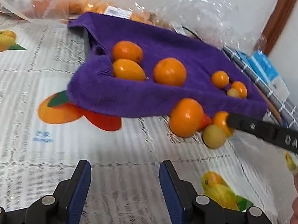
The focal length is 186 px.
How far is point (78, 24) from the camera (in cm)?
24.4
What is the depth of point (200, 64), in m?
0.346
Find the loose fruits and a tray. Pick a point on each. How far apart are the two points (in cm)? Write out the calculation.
Loose fruits: pixel (187, 116), depth ≈ 17.4 cm
Tray: pixel (148, 90), depth ≈ 17.4 cm
Gap in the image plane ≈ 4.6 cm
Depth gap = 17.4 − 17.4 = 0.0 cm
Distance = √(gap in the image plane² + depth gap²) = √(4.6² + 0.0²) = 4.6 cm
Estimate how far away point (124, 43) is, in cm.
23.2
